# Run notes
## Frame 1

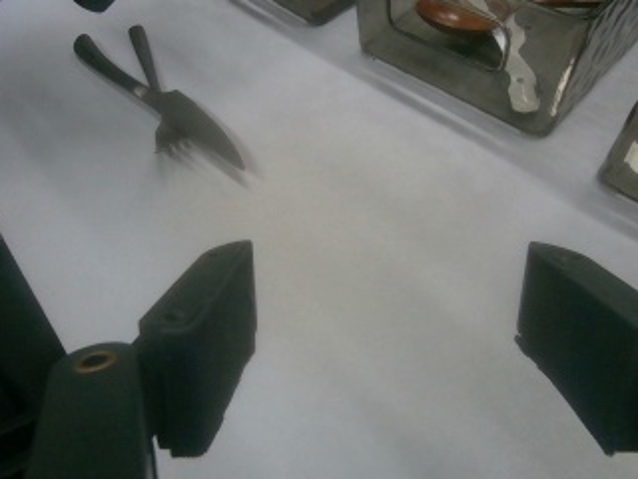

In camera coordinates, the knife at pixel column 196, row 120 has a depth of 11.7 inches.
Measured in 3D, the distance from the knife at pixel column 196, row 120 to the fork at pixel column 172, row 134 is 0.7 inches.
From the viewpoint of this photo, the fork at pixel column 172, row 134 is 11.8 inches away.
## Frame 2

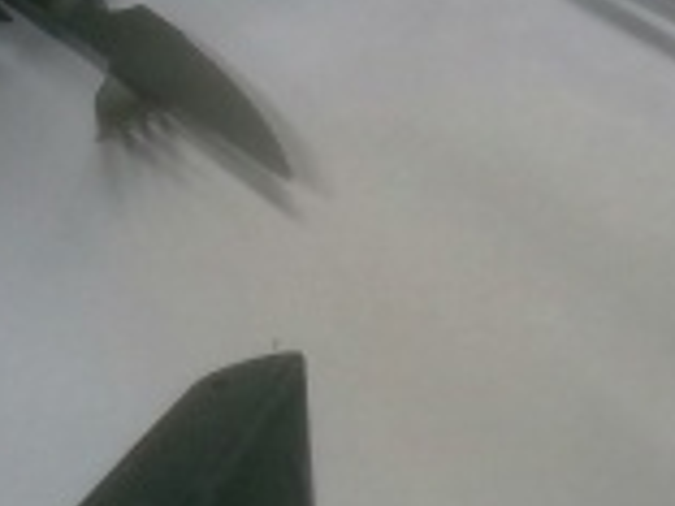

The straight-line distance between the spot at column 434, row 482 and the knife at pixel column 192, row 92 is 6.0 inches.
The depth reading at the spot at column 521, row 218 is 9.9 inches.
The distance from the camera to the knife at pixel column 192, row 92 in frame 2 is 12.1 inches.
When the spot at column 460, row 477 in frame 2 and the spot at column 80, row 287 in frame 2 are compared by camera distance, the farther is the spot at column 80, row 287 in frame 2.
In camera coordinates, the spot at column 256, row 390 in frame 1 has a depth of 7.9 inches.
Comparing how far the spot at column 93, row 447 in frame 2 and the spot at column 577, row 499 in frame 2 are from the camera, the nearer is the spot at column 577, row 499 in frame 2.
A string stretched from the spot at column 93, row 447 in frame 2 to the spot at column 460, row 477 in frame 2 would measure 3.6 inches.
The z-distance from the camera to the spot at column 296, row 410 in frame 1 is 7.6 inches.
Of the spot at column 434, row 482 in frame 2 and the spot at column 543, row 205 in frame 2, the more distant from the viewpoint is the spot at column 543, row 205 in frame 2.
